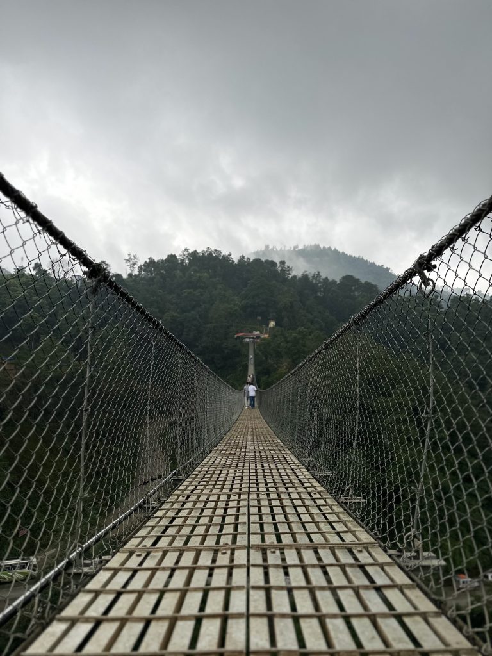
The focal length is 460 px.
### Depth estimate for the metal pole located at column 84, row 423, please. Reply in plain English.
About 6.6 ft.

